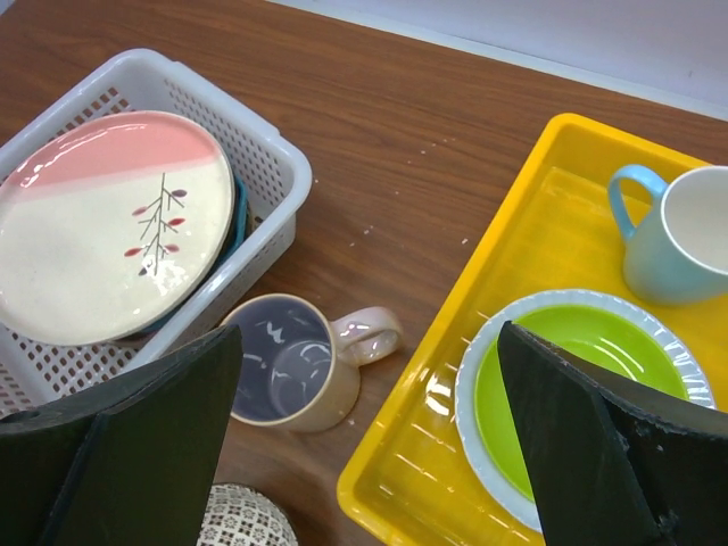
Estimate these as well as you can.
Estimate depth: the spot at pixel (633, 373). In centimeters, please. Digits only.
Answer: 33.7
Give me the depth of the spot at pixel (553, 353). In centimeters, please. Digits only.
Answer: 11.2
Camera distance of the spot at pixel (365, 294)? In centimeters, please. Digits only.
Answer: 41.8
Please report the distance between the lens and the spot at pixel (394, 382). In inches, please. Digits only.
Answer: 15.2
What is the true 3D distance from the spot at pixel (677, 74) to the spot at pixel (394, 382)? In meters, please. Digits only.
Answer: 0.425
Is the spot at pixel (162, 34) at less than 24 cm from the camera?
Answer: Nope
